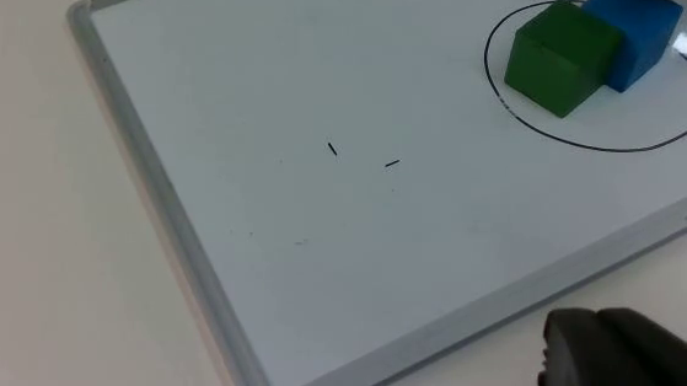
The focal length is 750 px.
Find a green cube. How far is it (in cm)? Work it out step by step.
Location: (565, 48)
Opposite edges: (536, 102), (585, 12)
Span in the image = √((585 - 536)² + (102 - 12)²) = 102 px
Physical span ≈ 6.7 cm
Distance from the camera = focal length × physical span / span in the image = 750 × 6.7 / 102 = 49.3 cm
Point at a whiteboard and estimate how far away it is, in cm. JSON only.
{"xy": [273, 75], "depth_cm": 55.6}
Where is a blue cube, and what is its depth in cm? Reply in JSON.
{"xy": [644, 15], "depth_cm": 50.2}
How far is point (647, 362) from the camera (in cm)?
9.8
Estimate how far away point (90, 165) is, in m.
0.507
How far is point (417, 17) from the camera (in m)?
0.592
